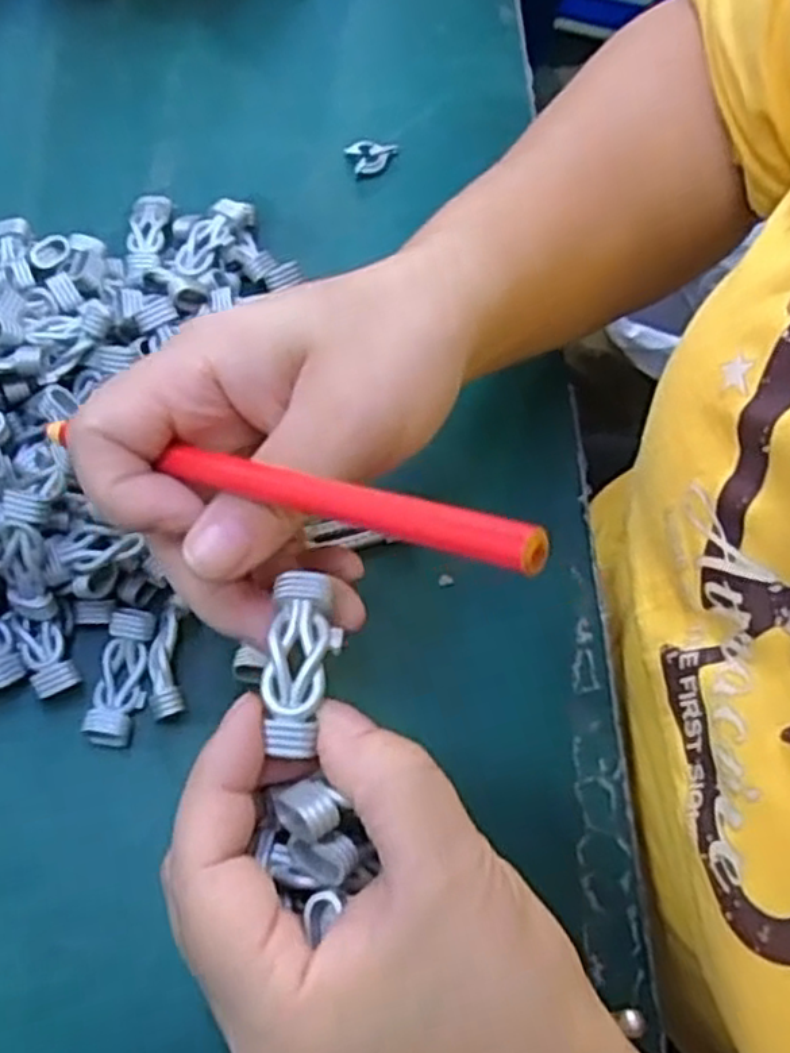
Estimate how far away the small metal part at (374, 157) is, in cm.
40.0
